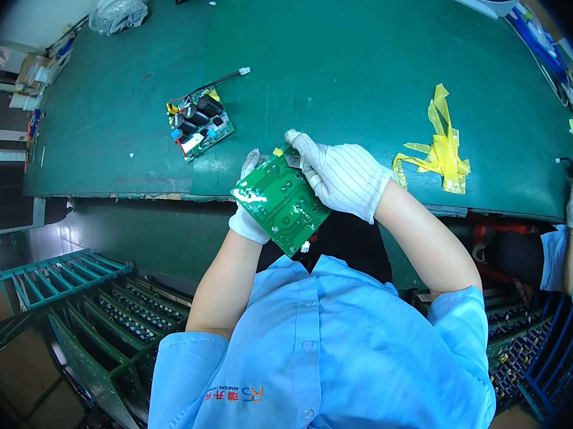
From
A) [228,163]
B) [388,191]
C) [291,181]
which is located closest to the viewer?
[388,191]

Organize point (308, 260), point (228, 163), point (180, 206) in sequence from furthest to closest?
1. point (180, 206)
2. point (308, 260)
3. point (228, 163)

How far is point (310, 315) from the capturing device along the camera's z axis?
0.260 metres

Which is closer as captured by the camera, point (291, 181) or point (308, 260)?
point (291, 181)

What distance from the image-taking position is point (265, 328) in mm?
247

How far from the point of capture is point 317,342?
0.724 ft

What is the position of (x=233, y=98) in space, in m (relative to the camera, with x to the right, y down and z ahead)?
(-0.102, -0.228, 0.379)

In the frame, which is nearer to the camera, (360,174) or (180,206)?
(360,174)

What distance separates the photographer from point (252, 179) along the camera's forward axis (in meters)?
0.274

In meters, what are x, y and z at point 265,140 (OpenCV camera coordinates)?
(-0.038, -0.133, 0.375)

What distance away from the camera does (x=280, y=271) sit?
17.97 inches

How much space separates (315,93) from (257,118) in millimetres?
115

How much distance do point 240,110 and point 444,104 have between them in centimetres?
39.5

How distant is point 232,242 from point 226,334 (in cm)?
14.8

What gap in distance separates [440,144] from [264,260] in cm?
47.2

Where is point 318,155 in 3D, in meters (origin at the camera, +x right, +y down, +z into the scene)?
(0.037, -0.068, 0.247)

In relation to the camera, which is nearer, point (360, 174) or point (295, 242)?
point (360, 174)

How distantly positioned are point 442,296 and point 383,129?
0.942 feet

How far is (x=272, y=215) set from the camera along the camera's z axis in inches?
11.20

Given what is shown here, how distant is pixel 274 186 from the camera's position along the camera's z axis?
286 millimetres

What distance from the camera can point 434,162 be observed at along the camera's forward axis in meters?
0.322

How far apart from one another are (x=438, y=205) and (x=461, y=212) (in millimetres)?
61

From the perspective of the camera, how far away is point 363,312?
9.99 inches
